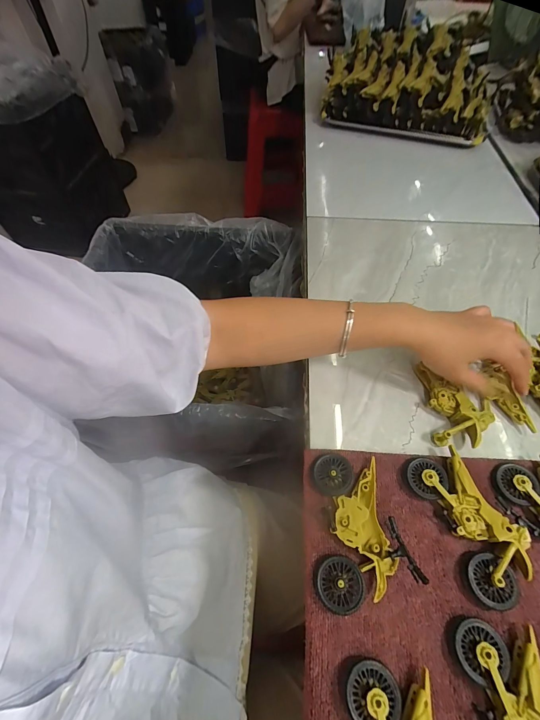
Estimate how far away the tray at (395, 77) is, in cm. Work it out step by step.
Opposite edges: (322, 97), (491, 97)
Real size: about 35.5 cm
Size in the image = 491 - 322 = 169 px
Focal length: about 300 px
Depth = focal length * real size / size in the image = 300 * 35.5 / 169 = 63.0 cm
